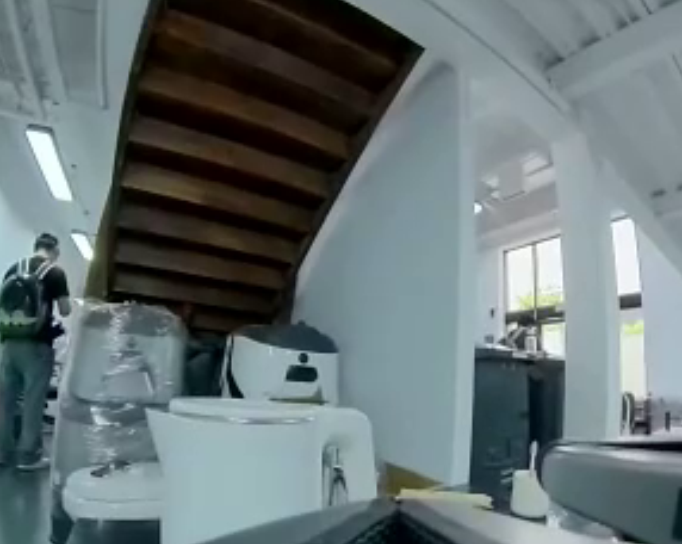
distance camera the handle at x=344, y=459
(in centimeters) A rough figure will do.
The camera is 32 cm from the handle at x=344, y=459.

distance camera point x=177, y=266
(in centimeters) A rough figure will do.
The camera is 243 cm from point x=177, y=266.

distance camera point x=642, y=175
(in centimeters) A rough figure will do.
The camera is 239 cm from point x=642, y=175.

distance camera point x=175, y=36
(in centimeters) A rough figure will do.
The camera is 154 cm from point x=175, y=36.

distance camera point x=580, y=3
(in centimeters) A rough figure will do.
The camera is 136 cm from point x=580, y=3.

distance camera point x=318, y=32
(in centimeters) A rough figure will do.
The camera is 164 cm from point x=318, y=32.

